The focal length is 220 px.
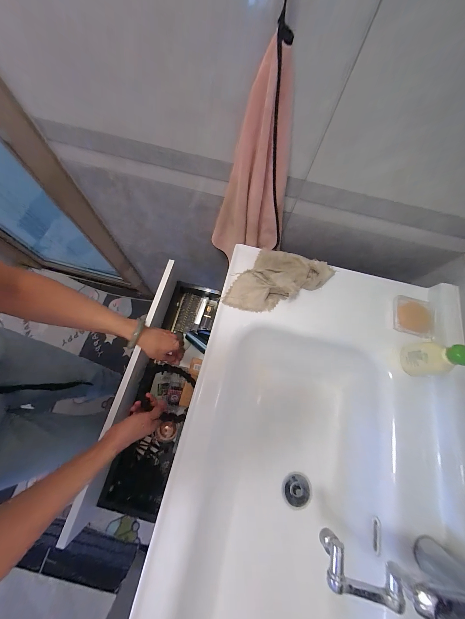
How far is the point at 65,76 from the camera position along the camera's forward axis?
41.0cm

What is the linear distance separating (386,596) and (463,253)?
62.4 cm

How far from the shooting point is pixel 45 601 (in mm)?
887

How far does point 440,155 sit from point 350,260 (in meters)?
0.279

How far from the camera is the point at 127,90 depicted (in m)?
0.428

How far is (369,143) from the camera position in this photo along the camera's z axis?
1.174 feet

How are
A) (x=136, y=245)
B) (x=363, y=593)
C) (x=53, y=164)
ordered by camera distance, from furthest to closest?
(x=136, y=245) > (x=53, y=164) > (x=363, y=593)

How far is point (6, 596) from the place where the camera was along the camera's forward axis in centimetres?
87.2

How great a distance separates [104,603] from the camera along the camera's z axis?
2.876ft

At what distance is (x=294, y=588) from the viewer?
0.416m

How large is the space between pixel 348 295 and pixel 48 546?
1580mm

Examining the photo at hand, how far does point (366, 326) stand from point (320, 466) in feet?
1.124

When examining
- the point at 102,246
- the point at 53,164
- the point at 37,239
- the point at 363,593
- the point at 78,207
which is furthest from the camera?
the point at 37,239

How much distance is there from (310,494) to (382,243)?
60.8 cm

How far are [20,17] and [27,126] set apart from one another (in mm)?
174

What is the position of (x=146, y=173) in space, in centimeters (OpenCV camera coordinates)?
(-19.9, -31.4, 50.3)

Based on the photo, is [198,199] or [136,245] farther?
[136,245]

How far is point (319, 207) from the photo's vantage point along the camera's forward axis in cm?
47.1

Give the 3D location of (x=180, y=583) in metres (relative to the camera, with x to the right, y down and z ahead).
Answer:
(-0.108, 0.573, 0.455)

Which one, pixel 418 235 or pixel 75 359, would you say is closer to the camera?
pixel 418 235

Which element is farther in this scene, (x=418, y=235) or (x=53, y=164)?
(x=53, y=164)

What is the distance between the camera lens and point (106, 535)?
3.146ft

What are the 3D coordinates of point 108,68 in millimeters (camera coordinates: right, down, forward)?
(-227, -442, 400)
